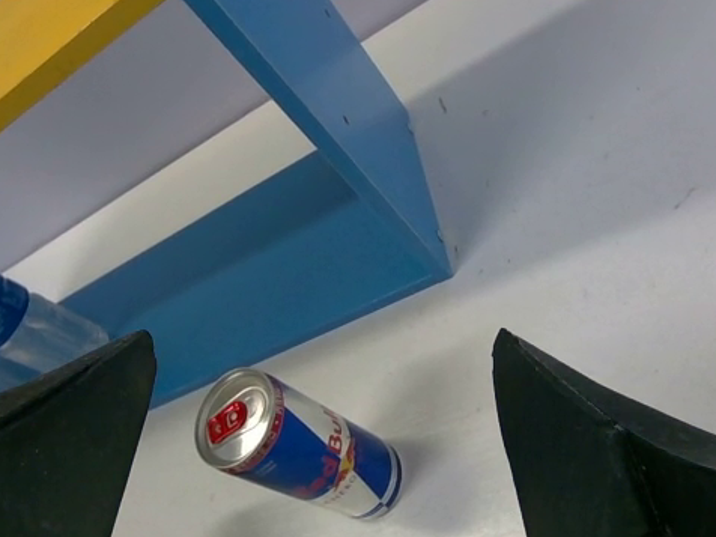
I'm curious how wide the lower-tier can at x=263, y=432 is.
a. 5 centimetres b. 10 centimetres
a. 5 centimetres
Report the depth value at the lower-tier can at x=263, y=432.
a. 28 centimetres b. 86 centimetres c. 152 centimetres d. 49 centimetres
a. 28 centimetres
